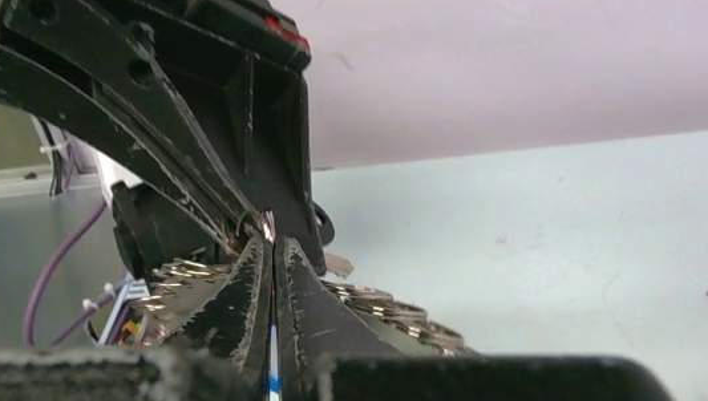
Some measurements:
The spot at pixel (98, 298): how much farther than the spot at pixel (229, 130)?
Compared with the spot at pixel (229, 130), the spot at pixel (98, 298) is farther from the lens by 37.5 cm.
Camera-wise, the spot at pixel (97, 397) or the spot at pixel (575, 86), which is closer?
Looking at the spot at pixel (97, 397) and the spot at pixel (575, 86), the camera sits closer to the spot at pixel (97, 397).
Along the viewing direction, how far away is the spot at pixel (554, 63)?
From the viewpoint of this photo, the spot at pixel (554, 63) is 74.3 cm away.
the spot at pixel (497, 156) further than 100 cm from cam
No
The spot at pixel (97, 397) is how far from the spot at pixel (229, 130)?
Between the spot at pixel (229, 130) and the spot at pixel (97, 397), the distance is 15.9 cm.
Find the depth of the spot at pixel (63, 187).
The spot at pixel (63, 187) is at a depth of 76.4 cm.
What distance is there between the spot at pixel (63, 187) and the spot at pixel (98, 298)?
In the real scene, the spot at pixel (63, 187) and the spot at pixel (98, 298) are separated by 28.1 cm, point to point.
